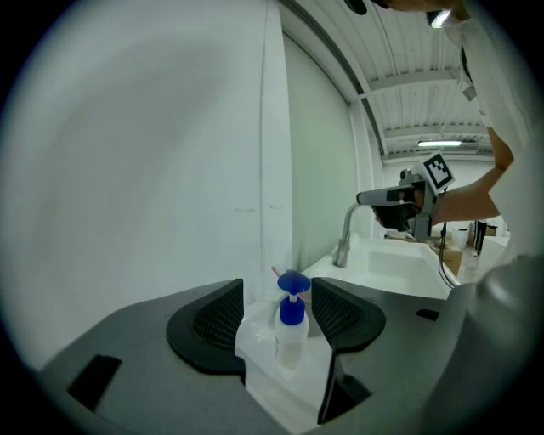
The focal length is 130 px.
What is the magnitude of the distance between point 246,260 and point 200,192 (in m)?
0.145

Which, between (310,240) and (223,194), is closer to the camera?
(223,194)

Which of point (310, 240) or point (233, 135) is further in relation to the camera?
point (310, 240)

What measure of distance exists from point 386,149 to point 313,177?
361.1cm

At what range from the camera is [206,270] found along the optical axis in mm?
185

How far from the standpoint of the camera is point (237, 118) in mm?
204

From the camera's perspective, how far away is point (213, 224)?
0.193 meters

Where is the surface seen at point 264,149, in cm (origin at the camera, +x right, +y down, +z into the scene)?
(-1.9, -14.0, 25.1)

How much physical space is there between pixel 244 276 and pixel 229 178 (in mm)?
183

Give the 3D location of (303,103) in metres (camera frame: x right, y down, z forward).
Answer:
(0.184, -0.700, 0.629)

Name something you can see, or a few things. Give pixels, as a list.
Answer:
- bottle (291, 332)

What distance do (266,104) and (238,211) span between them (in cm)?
25.7

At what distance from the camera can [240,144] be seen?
215 millimetres

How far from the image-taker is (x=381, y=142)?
2.259 m

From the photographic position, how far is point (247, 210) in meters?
0.233

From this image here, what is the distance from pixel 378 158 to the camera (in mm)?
2196

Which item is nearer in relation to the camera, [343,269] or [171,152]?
[171,152]

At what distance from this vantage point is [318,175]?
72.0 centimetres
